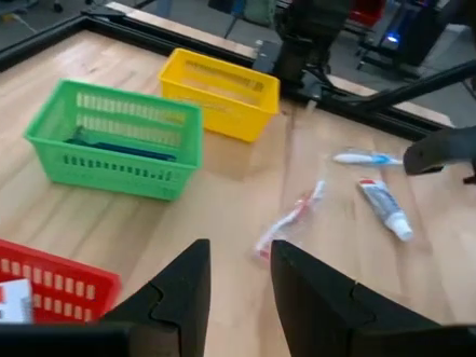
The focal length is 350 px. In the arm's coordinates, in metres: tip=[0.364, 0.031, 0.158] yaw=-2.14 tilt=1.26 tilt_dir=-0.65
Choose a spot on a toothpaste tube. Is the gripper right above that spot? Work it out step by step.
Toothpaste tube: at (389, 211)
Going straight down, the gripper lands: below the image
Gap right in the image ≈ 0.232 m
Gap up in the image ≈ 0.231 m
Image right, in the arm's axes = (cos(yaw), sin(yaw)) = (cos(-2.14), sin(-2.14)) = (-0.539, -0.842)
Image up, in the arm's axes = (-sin(yaw), cos(yaw)) = (0.842, -0.539)
Move = gap right × image right + gap up × image up = 0.232 × (-0.539, -0.842) + 0.231 × (0.842, -0.539) = (0.069, -0.320) m
New position = tip + move = (0.364, 0.031) + (0.069, -0.320) = (0.433, -0.289) m
Length of the move = √(0.069² + (-0.320)²) = 0.327 m
Lined up (within 0.02 m)? 0.327 ≥ 0.02, so no
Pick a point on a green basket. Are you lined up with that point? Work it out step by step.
Green basket: at (123, 119)
Going straight down, the gripper lands: below the image
Gap right in the image ≈ -0.083 m
Gap up in the image ≈ 0.285 m
Image right, in the arm's axes = (cos(yaw), sin(yaw)) = (cos(-2.14), sin(-2.14)) = (-0.539, -0.842)
Image up, in the arm's axes = (-sin(yaw), cos(yaw)) = (0.842, -0.539)
Move = gap right × image right + gap up × image up = -0.083 × (-0.539, -0.842) + 0.285 × (0.842, -0.539) = (0.285, -0.084) m
New position = tip + move = (0.364, 0.031) + (0.285, -0.084) = (0.649, -0.053) m
Length of the move = √(0.285² + (-0.084)²) = 0.297 m
Lined up (within 0.02 m)? 0.297 ≥ 0.02, so no
